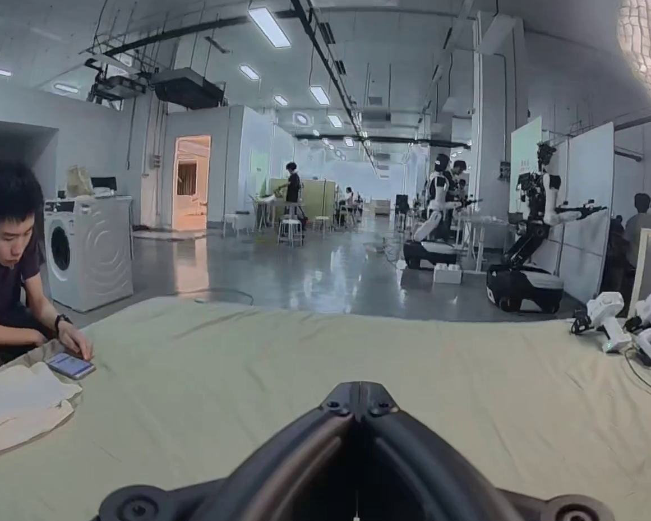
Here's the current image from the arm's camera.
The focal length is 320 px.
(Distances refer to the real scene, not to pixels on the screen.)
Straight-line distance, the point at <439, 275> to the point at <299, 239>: 3.01 meters.
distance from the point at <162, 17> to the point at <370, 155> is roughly 5.32 meters
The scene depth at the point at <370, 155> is 6.71 meters.
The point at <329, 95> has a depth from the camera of 7.10 meters.
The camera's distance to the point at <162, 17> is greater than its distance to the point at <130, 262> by 2.00 meters.
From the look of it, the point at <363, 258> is 4.76 meters from the camera.
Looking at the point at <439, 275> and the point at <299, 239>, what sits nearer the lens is the point at <439, 275>.
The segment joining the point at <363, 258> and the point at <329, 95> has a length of 4.67 meters.
